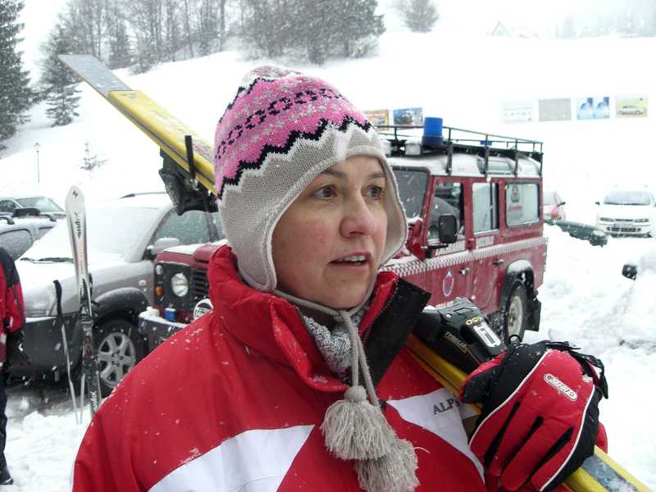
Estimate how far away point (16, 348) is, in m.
3.99
